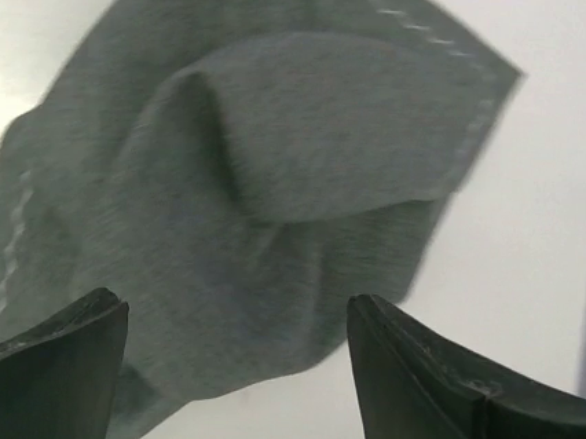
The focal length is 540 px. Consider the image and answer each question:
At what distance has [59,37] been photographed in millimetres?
297

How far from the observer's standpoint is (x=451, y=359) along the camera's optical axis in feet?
0.314

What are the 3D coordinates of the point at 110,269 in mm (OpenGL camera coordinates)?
(-95, -26, -277)

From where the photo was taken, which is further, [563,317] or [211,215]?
[563,317]

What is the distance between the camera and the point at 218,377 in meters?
0.310

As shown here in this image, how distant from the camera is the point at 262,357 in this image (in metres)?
0.322

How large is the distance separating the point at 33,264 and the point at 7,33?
0.130 m

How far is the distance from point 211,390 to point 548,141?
1.068ft

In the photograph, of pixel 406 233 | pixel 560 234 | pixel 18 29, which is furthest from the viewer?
pixel 560 234

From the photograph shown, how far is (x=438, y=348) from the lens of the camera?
10.2 cm

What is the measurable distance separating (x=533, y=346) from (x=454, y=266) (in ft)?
0.376

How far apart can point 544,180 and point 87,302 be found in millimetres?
414

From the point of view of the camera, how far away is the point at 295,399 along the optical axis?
384 mm

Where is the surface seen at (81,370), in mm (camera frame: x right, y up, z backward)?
(-43, -31, -106)

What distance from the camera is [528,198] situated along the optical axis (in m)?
0.447

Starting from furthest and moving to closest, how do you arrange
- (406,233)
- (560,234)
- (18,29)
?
1. (560,234)
2. (406,233)
3. (18,29)

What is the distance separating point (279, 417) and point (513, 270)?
0.726 feet

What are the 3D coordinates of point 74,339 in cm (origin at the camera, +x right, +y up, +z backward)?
(-4.2, -2.3, -10.2)

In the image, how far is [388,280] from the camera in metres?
0.374

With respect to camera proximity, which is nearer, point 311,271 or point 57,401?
point 57,401

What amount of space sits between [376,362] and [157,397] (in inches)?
8.81

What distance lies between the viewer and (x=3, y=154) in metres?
0.278

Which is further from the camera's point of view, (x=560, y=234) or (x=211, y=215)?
(x=560, y=234)
